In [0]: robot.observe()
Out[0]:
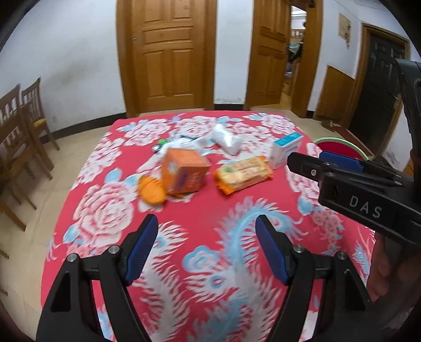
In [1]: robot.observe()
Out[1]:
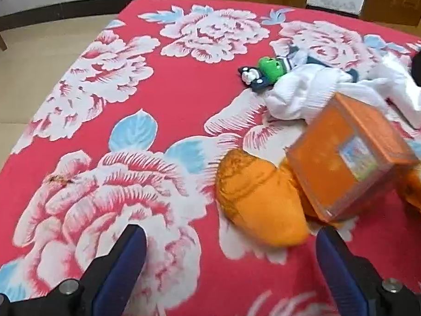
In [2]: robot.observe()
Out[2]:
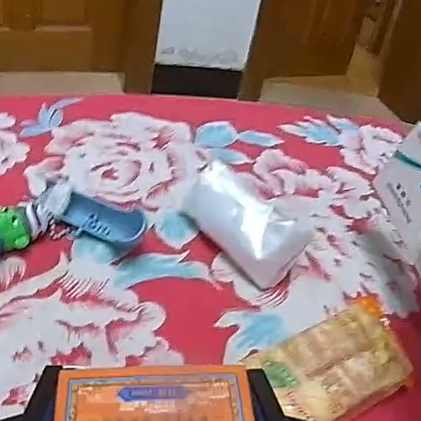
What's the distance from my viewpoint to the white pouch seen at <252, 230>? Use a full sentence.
The depth at the white pouch seen at <252, 230> is 22.4 cm.
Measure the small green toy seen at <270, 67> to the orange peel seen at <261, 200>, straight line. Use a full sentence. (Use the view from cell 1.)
The orange peel seen at <261, 200> lies at a distance from the small green toy seen at <270, 67> of about 12.0 cm.
